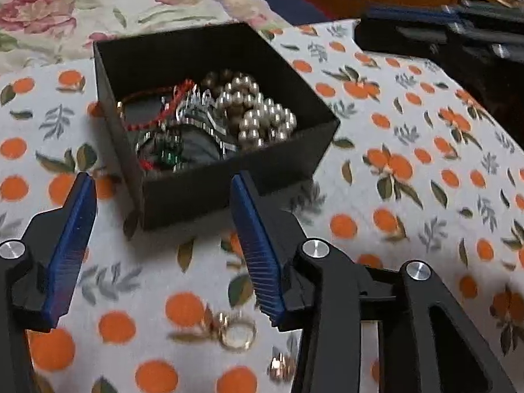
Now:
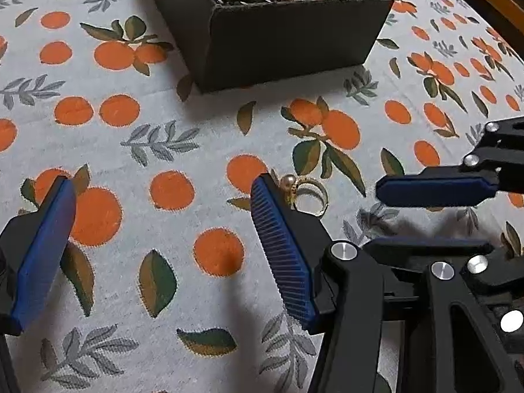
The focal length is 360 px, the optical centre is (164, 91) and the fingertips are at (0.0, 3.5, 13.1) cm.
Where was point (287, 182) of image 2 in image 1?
[218, 320]
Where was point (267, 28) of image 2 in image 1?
[203, 177]
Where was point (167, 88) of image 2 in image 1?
[114, 228]
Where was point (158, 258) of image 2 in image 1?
[106, 382]
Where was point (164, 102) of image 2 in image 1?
[112, 242]
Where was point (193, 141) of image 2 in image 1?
[136, 281]
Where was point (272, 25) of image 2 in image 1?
[207, 175]
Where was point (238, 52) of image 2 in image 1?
[174, 202]
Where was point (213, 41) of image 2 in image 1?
[146, 200]
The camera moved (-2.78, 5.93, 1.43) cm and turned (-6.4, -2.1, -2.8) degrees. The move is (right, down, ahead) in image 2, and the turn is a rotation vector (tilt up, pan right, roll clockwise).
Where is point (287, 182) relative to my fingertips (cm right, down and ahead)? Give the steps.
Match in image 1: (218, 320)
Lens distortion: too large to triangulate
Estimated depth ~ 15.5 cm
Right of the camera ~ 5.6 cm
Down from the camera ~ 4.2 cm
Offset = (right, down, depth) - fingertips = (5.6, 4.2, 15.5) - (0.0, 3.5, 13.1) = (5.6, 0.7, 2.4) cm
Between the fingers? no
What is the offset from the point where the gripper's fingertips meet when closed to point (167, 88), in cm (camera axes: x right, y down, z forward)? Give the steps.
Match in image 1: (114, 228)
Lens distortion: too large to triangulate
Estimated depth ~ 20.0 cm
Right of the camera = (x - centre x) * depth / focal length = (167 - 164) * 20.0 / 360 = 0.2 cm
Down from the camera = (y - centre y) * depth / focal length = (88 - 91) * 20.0 / 360 = -0.2 cm
Offset = (right, down, depth) - fingertips = (0.2, -0.2, 20.0) - (0.0, 3.5, 13.1) = (0.2, -3.7, 6.9) cm
Between the fingers? no
